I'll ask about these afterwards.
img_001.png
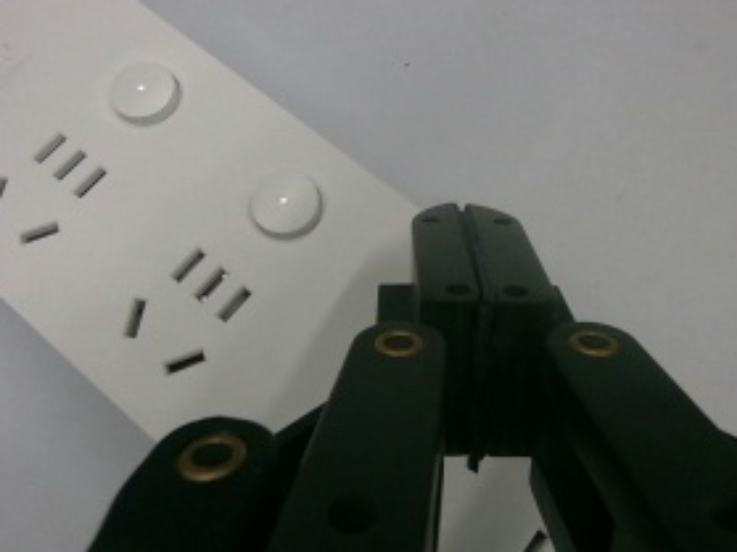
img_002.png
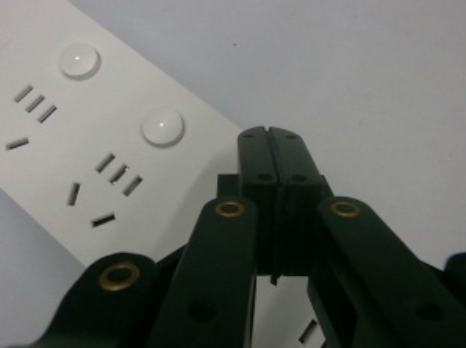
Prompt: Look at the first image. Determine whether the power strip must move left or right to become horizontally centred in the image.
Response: right

